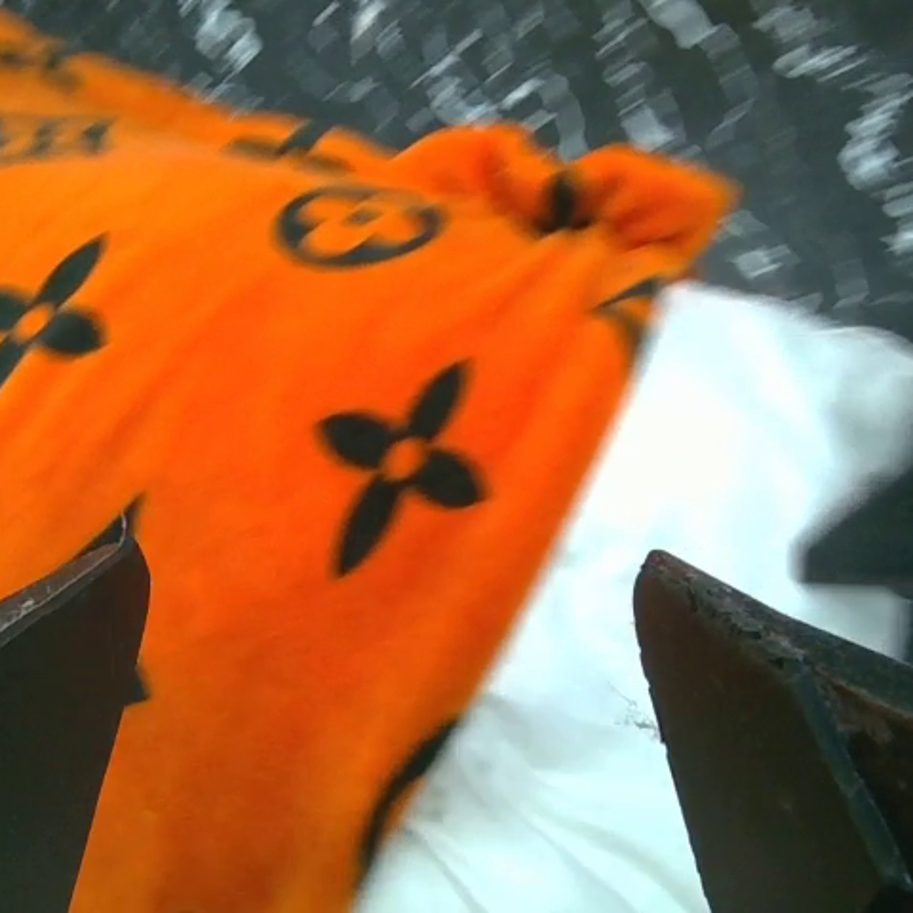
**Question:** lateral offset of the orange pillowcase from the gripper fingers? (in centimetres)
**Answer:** Left: 10.5 centimetres

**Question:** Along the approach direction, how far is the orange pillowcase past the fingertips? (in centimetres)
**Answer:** 10.8 centimetres

